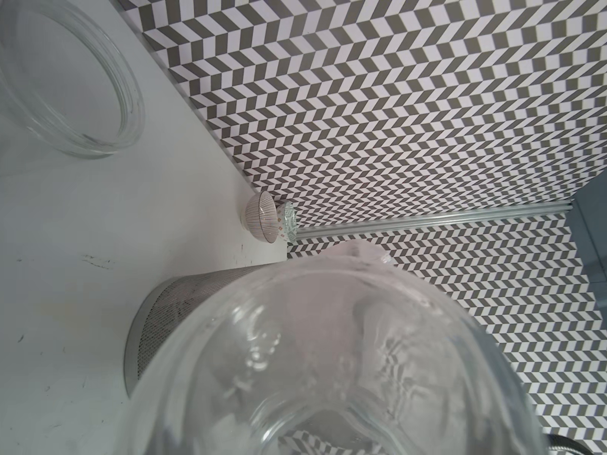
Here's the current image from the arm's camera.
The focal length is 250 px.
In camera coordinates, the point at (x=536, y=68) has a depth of 39 centimeters.
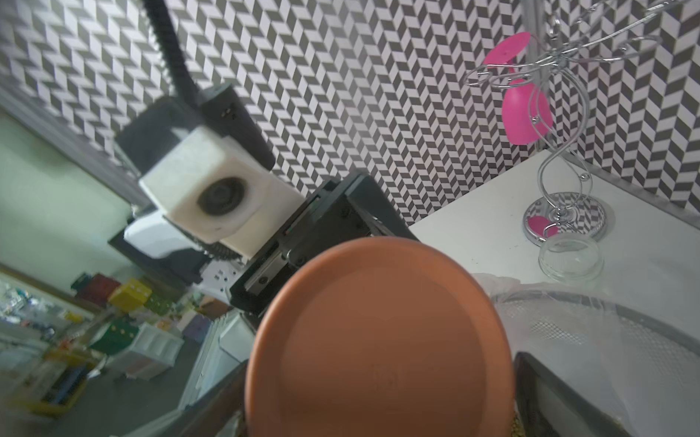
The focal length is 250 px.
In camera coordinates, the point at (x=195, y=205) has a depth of 10 centimeters.
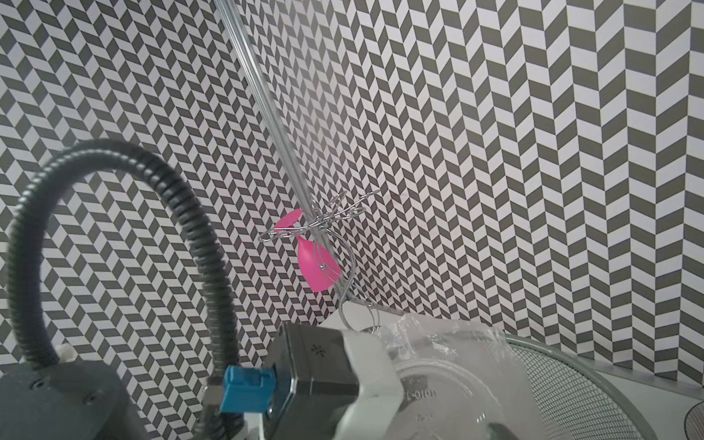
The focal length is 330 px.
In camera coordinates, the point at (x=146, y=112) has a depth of 67 centimeters.
